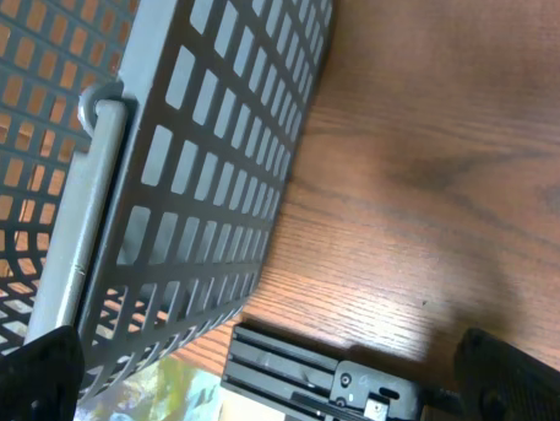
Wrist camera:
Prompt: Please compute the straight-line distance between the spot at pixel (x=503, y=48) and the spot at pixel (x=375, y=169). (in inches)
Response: 5.9 inches

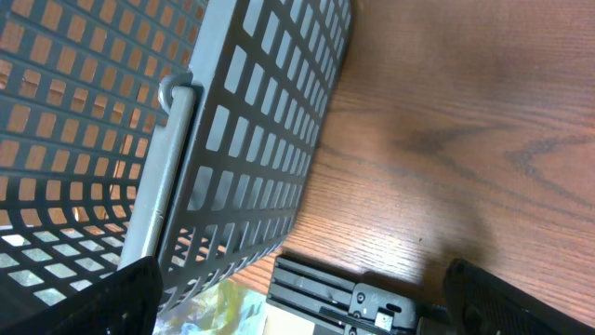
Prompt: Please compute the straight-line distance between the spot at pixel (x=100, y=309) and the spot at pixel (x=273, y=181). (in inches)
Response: 7.6 inches

